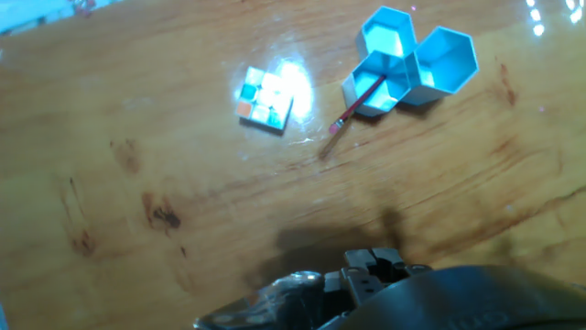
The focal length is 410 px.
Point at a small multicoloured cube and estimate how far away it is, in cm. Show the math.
Position in the image: (265, 100)
Endpoints: (242, 90), (290, 106)
Size in pixels = √((290 − 242)² + (106 − 90)²) = 51 px
Actual size ≈ 5.5 cm
Depth = focal length × actual size / size in pixels = 410 × 5.5 / 51 = 44.2 cm
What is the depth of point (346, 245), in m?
0.52
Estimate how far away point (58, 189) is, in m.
0.50
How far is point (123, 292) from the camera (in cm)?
50.8
